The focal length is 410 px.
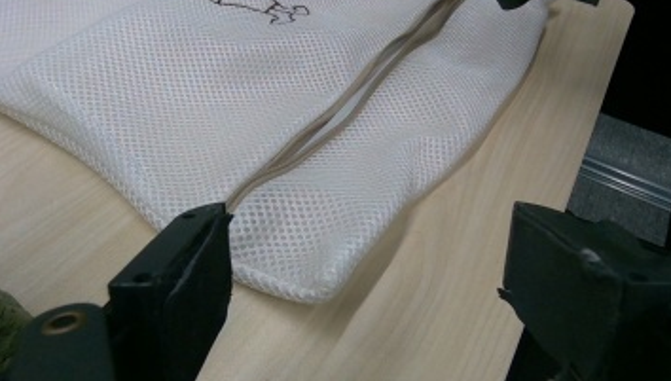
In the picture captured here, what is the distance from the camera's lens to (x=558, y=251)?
7.8 centimetres

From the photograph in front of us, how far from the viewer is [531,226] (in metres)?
0.09

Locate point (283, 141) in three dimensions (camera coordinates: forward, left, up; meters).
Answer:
(0.242, 0.031, 0.029)

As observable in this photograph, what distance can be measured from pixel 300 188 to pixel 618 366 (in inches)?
6.85

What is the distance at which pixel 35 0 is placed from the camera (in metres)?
0.36

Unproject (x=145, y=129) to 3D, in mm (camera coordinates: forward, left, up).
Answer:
(241, 111, 35)

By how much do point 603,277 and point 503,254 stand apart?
15.5 centimetres

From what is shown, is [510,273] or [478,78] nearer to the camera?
[510,273]

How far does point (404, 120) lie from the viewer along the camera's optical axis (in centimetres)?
27.7

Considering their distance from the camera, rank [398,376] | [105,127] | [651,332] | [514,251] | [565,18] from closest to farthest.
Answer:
[651,332]
[514,251]
[398,376]
[105,127]
[565,18]

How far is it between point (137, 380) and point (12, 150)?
9.50 inches

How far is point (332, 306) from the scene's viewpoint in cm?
19.0

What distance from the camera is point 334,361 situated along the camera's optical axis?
173 mm

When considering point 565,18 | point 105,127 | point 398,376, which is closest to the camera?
point 398,376

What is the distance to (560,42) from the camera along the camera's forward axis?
0.35 metres

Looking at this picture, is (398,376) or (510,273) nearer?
(510,273)

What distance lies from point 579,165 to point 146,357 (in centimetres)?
27.4

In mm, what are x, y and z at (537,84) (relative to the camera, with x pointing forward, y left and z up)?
(315, -155, 81)

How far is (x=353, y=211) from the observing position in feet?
0.72

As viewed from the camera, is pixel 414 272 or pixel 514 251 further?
pixel 414 272

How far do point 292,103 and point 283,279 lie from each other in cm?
12.4

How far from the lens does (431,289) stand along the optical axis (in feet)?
0.65

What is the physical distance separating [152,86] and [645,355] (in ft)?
0.89
